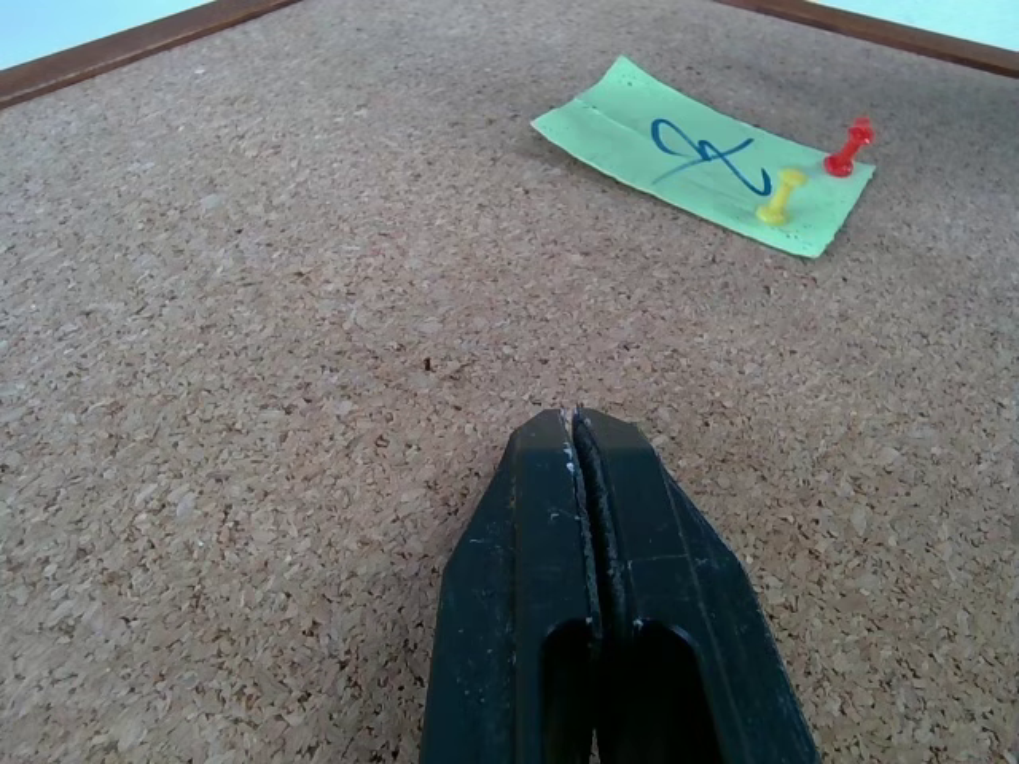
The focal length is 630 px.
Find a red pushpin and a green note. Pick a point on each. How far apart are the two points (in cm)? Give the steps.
Red pushpin: at (862, 134), depth ≈ 16.7 cm
Green note: at (648, 136), depth ≈ 17.9 cm
Offset across the image ≈ 5.5 cm
Depth offset = 17.9 - 16.7 = 1.2 cm
Distance = √(offset across the image² + depth offset²) = √(5.5² + 1.2²) = 5.6 cm
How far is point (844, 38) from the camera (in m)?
0.237
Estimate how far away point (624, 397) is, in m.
0.119
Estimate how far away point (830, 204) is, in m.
0.163
